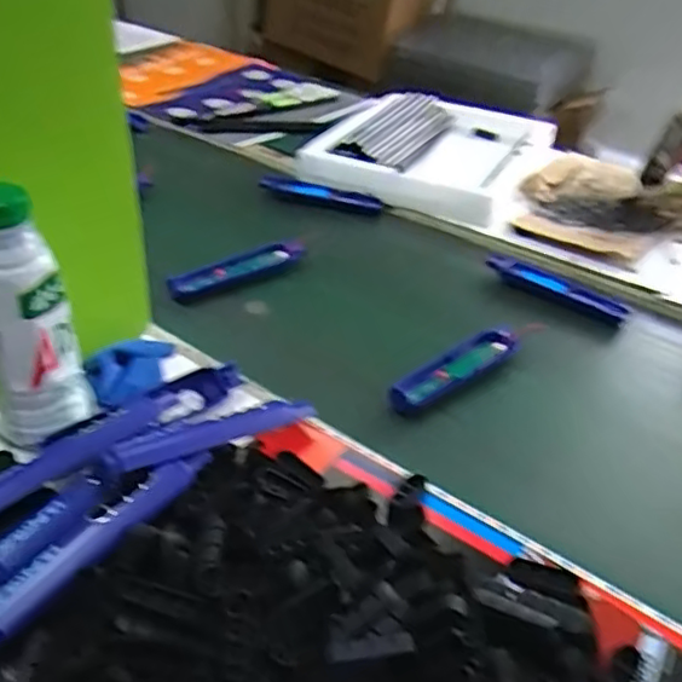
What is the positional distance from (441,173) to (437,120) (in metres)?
0.188

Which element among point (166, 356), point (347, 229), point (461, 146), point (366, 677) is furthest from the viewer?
point (461, 146)

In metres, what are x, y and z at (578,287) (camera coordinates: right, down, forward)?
(0.277, -0.063, 0.826)

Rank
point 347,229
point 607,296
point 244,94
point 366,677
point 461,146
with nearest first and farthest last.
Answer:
point 366,677, point 607,296, point 347,229, point 461,146, point 244,94

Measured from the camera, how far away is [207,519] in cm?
45.5

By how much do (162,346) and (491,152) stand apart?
28.24 inches

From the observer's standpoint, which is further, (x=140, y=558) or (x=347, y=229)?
(x=347, y=229)

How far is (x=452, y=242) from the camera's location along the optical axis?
2.952ft

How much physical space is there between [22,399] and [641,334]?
0.612 metres

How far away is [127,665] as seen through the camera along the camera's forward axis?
14.69 inches

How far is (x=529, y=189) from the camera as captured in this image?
1.046m

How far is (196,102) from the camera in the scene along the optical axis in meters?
1.391

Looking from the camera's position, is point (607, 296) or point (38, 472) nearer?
point (38, 472)

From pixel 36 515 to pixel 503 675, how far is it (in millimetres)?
304

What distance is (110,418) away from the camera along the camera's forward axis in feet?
1.757

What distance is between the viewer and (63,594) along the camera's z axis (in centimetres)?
41.6

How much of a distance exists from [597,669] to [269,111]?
1.120 metres

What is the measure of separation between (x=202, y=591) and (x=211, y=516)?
6.5 centimetres

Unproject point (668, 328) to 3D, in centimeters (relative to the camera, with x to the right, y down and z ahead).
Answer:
(35.5, -1.4, 77.0)

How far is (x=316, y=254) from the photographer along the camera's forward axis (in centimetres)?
84.7

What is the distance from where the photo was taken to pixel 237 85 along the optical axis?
143.1 centimetres

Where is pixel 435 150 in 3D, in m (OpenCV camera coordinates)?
(0.153, -0.306, 1.141)
